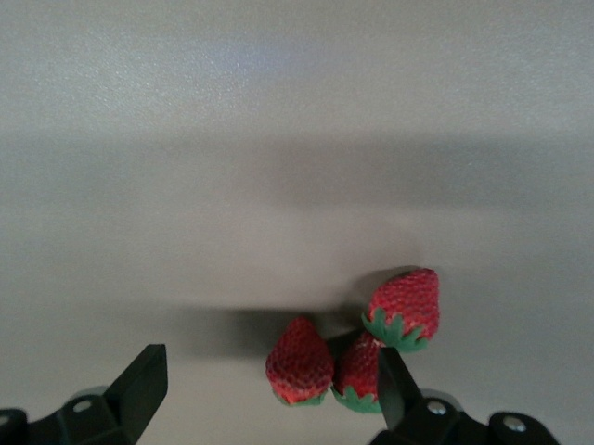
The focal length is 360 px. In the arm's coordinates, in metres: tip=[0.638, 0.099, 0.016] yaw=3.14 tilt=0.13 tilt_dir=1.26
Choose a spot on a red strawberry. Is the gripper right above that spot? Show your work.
Red strawberry: at (300, 363)
Spot straight below the gripper: (276, 350)
Offset right in the image ~ 0.011 m
Offset up in the image ~ -0.003 m
Image right, in the arm's axes = (cos(yaw), sin(yaw)) = (cos(3.14), sin(3.14)) = (-1.000, 0.002)
Image up, in the arm's axes = (-sin(yaw), cos(yaw)) = (-0.002, -1.000)
Move = offset right * image right + offset up * image up = 0.011 * (-1.000, 0.002) + (-0.003) * (-0.002, -1.000) = (-0.011, 0.003) m
New position = tip + move = (0.638, 0.099) + (-0.011, 0.003) = (0.627, 0.102) m
Distance to move = sqrt((-0.011)**2 + 0.003**2) = 0.011 m
Lined up (within 0.02 m)? 0.011 < 0.02, so yes
